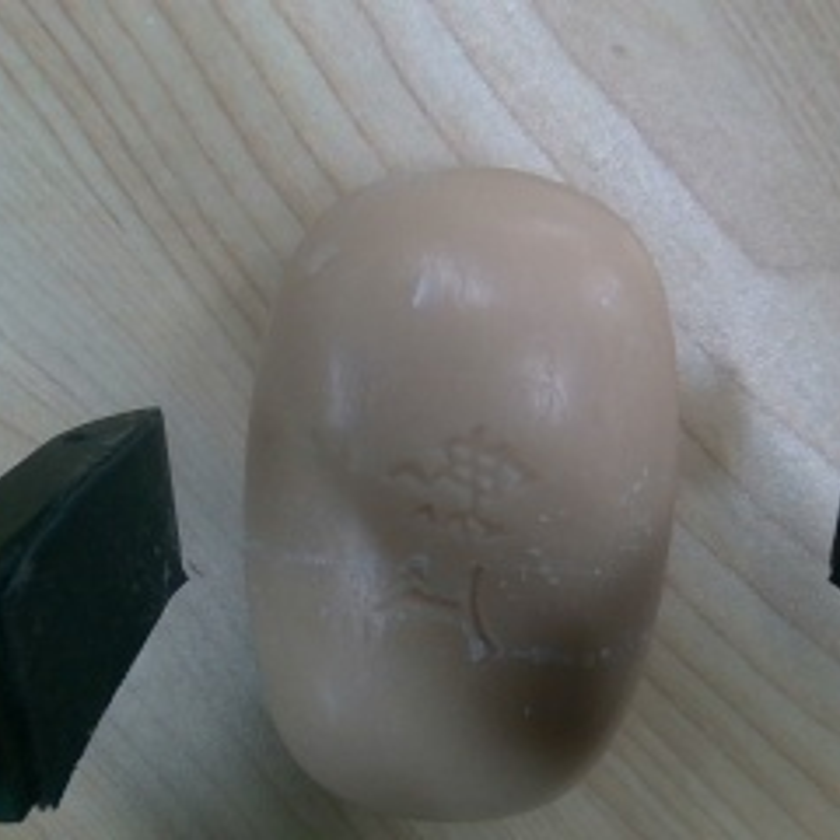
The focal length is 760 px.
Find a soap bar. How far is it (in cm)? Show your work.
Pixel: (463, 463)
Endpoints: (245, 481), (668, 505)
Span in the image = √((668 - 245)² + (505 - 481)²) = 424 px
Physical span ≈ 5.5 cm
Depth = focal length · physical span / span in the image = 760 · 5.5 / 424 = 9.9 cm
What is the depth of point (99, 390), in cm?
11.7
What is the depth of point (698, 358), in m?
0.116
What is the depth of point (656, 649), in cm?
12.3
